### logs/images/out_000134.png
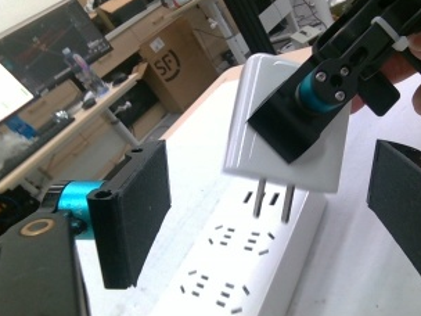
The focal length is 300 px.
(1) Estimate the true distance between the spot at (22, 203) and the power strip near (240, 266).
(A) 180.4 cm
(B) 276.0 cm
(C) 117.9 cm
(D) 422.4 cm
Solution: (B) 276.0 cm
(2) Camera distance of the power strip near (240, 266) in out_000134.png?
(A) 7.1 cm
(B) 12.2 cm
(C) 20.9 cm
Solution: (C) 20.9 cm
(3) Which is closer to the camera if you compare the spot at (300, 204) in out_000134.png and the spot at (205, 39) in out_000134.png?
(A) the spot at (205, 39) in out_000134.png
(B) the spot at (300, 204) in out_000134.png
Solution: (B) the spot at (300, 204) in out_000134.png
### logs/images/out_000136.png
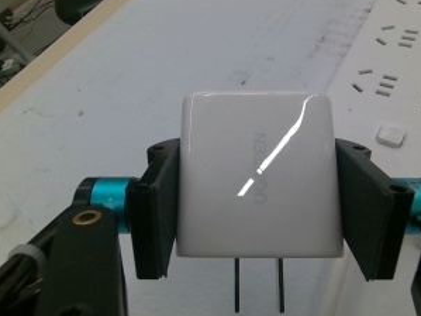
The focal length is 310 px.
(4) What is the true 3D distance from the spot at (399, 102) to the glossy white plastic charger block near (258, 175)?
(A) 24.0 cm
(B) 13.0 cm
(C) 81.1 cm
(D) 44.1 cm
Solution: (B) 13.0 cm
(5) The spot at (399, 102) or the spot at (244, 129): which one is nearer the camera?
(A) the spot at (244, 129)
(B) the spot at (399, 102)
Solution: (A) the spot at (244, 129)
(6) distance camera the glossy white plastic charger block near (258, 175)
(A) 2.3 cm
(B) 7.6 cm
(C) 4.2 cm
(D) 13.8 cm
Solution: (B) 7.6 cm
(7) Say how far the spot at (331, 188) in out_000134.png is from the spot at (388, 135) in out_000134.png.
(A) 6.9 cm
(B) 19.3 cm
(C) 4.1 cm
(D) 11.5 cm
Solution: (B) 19.3 cm
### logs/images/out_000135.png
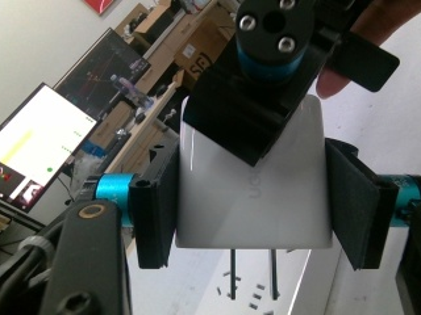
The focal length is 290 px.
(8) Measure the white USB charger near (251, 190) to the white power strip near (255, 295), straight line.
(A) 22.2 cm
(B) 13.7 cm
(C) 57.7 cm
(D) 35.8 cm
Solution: (B) 13.7 cm
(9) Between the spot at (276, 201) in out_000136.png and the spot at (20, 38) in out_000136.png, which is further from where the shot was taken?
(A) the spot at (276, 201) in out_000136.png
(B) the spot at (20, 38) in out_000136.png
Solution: (B) the spot at (20, 38) in out_000136.png
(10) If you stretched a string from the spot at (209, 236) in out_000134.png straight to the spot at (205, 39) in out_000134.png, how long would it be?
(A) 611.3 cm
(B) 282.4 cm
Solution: (B) 282.4 cm
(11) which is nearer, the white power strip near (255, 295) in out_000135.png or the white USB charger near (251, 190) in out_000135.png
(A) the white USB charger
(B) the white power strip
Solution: (A) the white USB charger
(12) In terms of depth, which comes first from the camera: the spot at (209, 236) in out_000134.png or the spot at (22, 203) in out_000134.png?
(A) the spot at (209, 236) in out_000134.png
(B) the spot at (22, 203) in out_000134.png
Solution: (A) the spot at (209, 236) in out_000134.png
